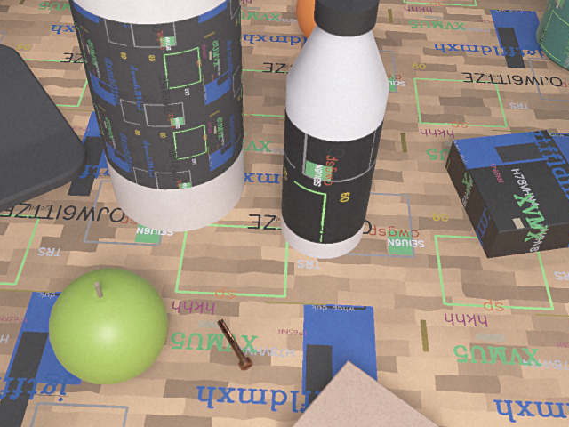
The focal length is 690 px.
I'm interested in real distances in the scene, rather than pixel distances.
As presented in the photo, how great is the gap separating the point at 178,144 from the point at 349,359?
15.4cm

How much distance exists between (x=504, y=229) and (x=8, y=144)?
1.089ft

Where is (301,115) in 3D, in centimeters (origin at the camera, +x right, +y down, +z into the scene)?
(0.9, -5.0, 35.2)

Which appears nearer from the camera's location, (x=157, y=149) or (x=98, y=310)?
(x=98, y=310)

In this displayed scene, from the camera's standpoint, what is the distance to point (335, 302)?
0.411 meters

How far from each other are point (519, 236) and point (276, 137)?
0.183m

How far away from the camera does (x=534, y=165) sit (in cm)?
45.2

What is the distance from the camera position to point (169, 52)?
0.338 meters

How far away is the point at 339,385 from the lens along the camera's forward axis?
1.135 feet

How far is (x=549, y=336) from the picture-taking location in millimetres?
400

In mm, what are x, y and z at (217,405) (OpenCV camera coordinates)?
(-36, 102, 367)

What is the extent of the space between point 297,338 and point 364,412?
0.071 meters

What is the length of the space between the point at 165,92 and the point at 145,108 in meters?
0.016

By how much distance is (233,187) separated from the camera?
442 millimetres

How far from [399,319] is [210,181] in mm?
139

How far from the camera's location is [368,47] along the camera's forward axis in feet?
1.089

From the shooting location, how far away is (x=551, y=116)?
52.6cm

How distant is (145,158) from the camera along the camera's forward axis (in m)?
0.393

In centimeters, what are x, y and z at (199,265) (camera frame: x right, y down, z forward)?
(-5.2, 3.2, 42.6)
